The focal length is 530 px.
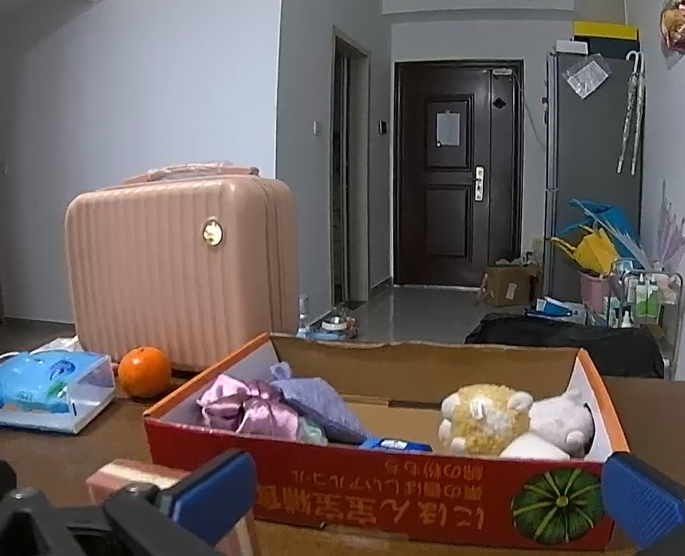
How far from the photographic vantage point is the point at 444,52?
450.1cm

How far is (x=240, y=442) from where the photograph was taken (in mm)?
326

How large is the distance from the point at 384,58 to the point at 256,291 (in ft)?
14.445

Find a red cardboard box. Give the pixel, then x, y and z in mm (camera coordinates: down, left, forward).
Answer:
(378,500), at (136, -19, 308)

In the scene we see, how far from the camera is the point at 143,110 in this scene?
309.4 centimetres

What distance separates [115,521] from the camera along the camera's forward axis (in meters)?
0.076

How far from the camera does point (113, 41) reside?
3.118 metres

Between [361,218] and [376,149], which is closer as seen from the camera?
[361,218]

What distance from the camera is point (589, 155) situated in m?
2.694

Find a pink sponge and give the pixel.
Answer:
(128,474)

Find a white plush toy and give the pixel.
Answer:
(562, 418)

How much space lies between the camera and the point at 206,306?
1.958 ft

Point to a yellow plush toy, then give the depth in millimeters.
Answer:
(487, 418), 318 millimeters

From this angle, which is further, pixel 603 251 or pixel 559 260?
pixel 559 260

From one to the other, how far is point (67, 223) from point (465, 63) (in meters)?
4.484

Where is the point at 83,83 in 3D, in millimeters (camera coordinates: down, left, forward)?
(-1373, 1847, 3255)

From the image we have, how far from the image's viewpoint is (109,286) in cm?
64.2

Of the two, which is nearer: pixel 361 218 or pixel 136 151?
pixel 136 151

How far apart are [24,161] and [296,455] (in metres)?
4.232

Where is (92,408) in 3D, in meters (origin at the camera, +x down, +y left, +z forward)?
(0.129, 0.270, 0.512)

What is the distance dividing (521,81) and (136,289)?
176.35 inches
